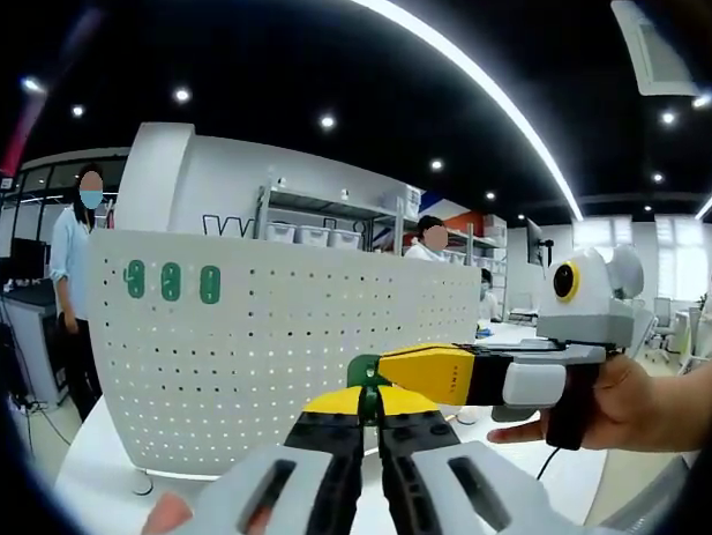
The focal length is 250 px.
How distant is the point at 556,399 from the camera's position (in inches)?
2.84

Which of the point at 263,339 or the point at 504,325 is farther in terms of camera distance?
the point at 504,325

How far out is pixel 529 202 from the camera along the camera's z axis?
4098mm

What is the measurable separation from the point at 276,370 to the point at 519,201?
5422 millimetres

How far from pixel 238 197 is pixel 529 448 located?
116.17 inches

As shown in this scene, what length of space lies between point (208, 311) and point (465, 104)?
2.971m

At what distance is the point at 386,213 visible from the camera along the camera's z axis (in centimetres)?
274.4

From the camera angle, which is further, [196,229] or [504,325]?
[196,229]

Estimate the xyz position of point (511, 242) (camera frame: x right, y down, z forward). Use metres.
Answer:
(3.617, -0.611, 4.833)

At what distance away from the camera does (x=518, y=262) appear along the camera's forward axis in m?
4.628

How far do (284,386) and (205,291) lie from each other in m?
0.161

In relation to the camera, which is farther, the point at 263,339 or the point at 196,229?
the point at 196,229

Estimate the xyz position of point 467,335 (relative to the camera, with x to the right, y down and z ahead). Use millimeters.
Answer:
(248, 151, 488)

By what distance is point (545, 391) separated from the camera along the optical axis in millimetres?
76

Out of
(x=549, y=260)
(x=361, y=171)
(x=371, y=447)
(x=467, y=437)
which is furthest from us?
(x=361, y=171)

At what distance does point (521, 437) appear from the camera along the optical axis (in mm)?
125

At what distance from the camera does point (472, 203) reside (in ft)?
14.715

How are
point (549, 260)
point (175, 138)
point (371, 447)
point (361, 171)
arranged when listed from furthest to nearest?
point (361, 171) → point (175, 138) → point (549, 260) → point (371, 447)

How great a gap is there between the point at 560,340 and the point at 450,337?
0.358 meters

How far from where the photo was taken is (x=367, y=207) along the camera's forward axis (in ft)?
8.579

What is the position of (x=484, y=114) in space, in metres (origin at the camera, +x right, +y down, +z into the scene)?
(1.487, -1.814, 2.173)

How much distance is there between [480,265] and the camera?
3.800m

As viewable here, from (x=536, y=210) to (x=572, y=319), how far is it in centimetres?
598.1
